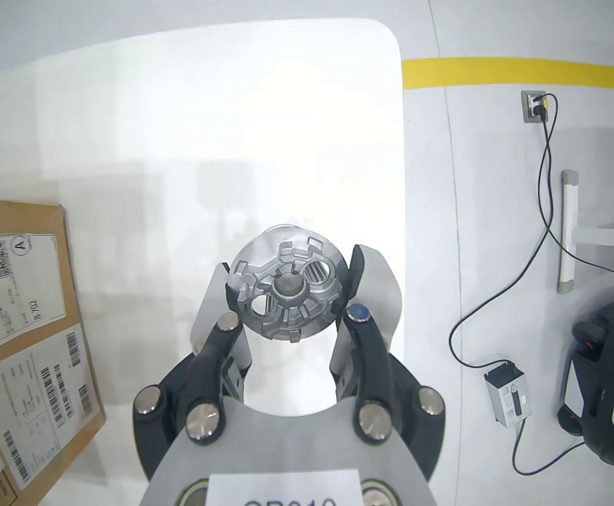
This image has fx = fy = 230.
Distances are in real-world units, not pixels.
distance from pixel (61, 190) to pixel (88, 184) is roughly 3cm
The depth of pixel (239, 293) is 11cm.
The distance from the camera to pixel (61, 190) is 20cm.
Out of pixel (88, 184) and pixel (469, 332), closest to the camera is pixel (88, 184).
